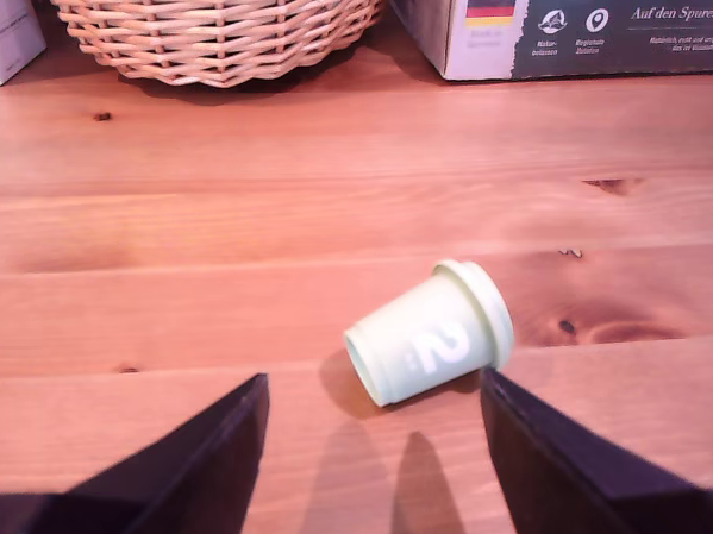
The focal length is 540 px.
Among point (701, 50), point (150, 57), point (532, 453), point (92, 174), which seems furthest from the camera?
point (701, 50)

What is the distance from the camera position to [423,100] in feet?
1.004

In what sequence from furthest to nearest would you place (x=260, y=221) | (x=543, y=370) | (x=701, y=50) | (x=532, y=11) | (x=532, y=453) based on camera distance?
(x=701, y=50) → (x=532, y=11) → (x=260, y=221) → (x=543, y=370) → (x=532, y=453)

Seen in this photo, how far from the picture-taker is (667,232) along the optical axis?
22.9 centimetres

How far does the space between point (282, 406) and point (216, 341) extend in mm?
34

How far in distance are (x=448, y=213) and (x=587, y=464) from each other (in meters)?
0.157

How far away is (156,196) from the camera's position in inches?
9.27

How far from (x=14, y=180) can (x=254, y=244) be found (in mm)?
119

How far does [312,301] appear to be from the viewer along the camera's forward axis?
195 mm

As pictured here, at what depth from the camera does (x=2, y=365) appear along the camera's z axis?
17.1 centimetres

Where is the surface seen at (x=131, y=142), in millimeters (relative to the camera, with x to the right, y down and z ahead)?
(-111, -62, 266)

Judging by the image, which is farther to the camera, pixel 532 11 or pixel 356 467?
pixel 532 11

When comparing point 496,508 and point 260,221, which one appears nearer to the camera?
point 496,508

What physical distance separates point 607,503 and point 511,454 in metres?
0.034

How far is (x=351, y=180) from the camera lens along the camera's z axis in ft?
0.818

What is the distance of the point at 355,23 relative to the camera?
1.055 feet

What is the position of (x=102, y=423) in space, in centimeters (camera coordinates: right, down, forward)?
(-7.4, 4.6, 15.8)

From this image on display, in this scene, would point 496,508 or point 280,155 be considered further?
point 280,155

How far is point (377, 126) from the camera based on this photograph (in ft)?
0.933

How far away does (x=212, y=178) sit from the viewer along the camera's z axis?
247mm

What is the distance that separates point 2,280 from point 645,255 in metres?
0.245

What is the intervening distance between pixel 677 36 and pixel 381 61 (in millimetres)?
173

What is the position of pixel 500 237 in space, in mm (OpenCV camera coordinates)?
(59, -12, 224)
